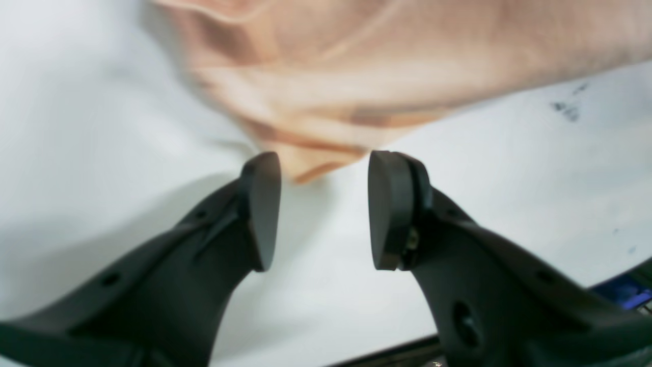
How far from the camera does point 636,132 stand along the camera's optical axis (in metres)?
0.139

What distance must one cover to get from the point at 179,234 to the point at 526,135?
164 mm

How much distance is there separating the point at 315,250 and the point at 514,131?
0.130 m

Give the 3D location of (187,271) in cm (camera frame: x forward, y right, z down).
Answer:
(6.9, -3.6, 2.1)

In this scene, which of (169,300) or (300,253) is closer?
(169,300)

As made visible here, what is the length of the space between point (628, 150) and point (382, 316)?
0.534ft

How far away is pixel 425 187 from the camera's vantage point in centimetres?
8.5

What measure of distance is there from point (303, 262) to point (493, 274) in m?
0.129

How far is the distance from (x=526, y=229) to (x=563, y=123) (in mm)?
59

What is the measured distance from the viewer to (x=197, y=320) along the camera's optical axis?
73 mm

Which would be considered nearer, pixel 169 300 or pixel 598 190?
pixel 169 300

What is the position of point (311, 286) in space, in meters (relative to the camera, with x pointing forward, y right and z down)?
(0.178, -0.013, 0.064)

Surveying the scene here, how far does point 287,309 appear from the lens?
183 mm

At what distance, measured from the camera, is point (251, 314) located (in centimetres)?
18.7

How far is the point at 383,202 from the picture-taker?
0.091 metres

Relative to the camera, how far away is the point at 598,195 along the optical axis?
147 millimetres

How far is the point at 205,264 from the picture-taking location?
0.246 feet

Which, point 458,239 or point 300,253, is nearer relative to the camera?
point 458,239

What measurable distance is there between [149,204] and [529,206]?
0.220 m

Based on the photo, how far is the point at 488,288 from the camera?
0.208ft

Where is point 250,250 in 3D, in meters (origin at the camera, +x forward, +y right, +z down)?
(0.093, -0.027, 0.021)
